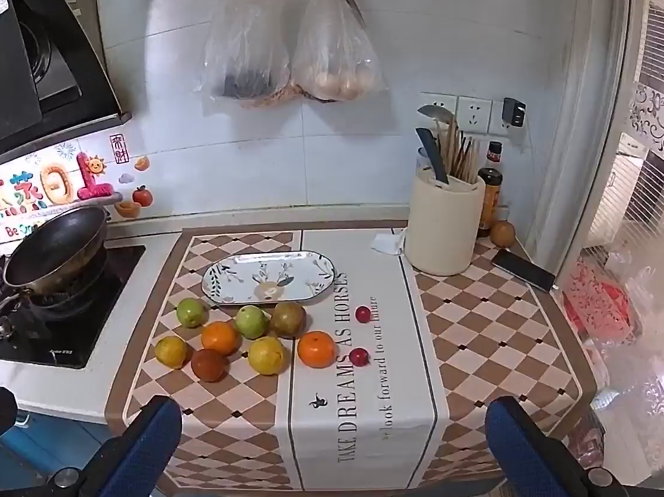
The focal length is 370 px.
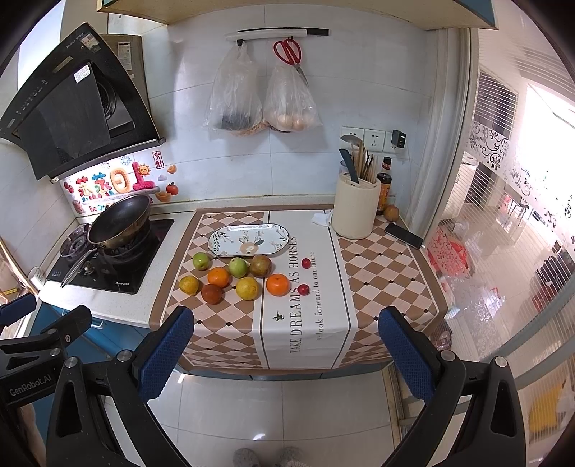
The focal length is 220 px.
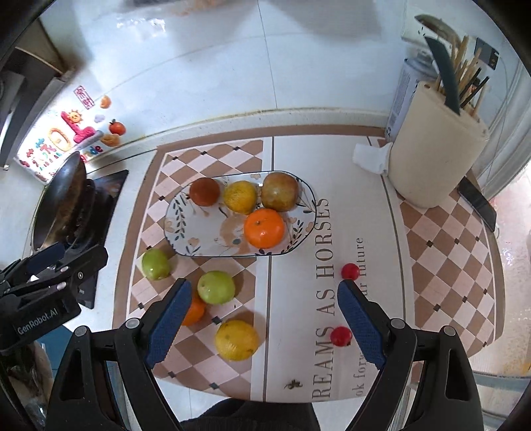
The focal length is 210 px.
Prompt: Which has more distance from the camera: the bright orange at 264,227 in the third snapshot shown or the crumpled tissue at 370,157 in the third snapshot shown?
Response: The crumpled tissue.

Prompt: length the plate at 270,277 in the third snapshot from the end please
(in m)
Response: 0.284 meters.

